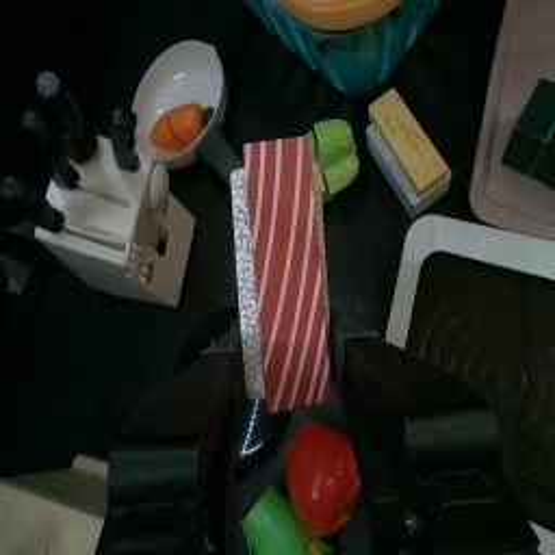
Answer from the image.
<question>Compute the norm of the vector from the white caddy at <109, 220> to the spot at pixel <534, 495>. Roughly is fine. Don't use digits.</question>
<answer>Three hundred fourteen millimetres.</answer>
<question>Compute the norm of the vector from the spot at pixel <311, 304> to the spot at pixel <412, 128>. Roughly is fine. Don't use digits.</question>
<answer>Two hundred two millimetres.</answer>
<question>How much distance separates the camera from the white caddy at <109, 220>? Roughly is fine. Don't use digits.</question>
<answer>Two hundred forty-seven millimetres.</answer>
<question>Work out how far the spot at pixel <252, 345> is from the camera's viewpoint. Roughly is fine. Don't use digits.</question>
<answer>One hundred twenty-seven millimetres.</answer>
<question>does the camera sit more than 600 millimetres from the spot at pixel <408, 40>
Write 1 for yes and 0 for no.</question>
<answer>0</answer>
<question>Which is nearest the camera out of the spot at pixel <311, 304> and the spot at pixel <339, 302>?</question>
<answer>The spot at pixel <311, 304>.</answer>
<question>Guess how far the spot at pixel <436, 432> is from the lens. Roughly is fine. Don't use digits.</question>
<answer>Seventy-two millimetres.</answer>
